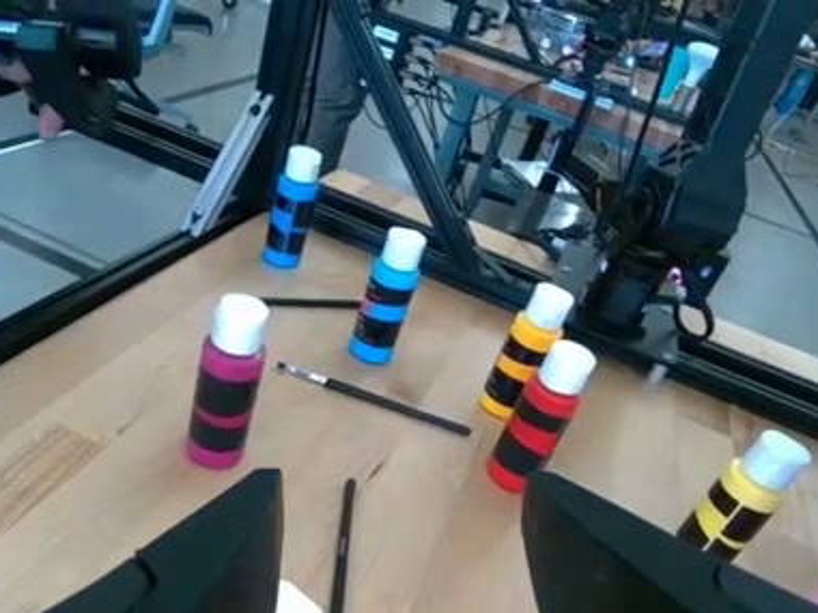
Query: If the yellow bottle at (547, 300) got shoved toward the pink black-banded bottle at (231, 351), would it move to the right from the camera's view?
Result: no
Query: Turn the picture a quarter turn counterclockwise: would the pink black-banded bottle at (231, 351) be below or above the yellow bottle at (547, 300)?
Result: below
